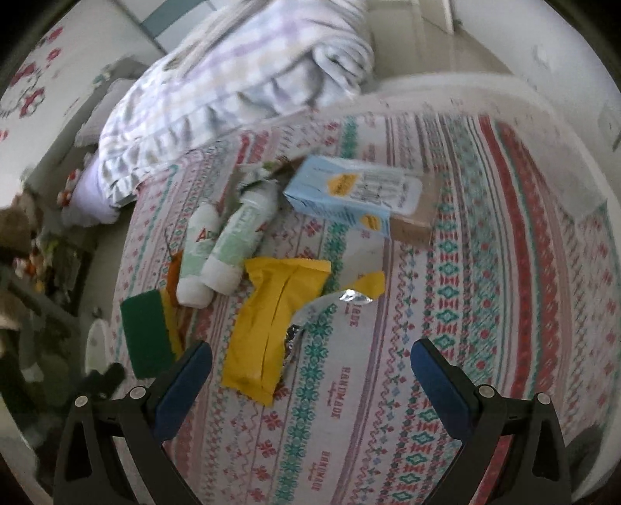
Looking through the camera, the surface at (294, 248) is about 21.6 cm away.
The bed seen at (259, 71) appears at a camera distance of 19.4 cm.
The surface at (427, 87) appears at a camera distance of 21.8 cm.
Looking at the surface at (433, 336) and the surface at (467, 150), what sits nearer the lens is the surface at (433, 336).
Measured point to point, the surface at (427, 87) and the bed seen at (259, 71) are 21.6 cm apart.
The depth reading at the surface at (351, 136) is 23.5 cm.
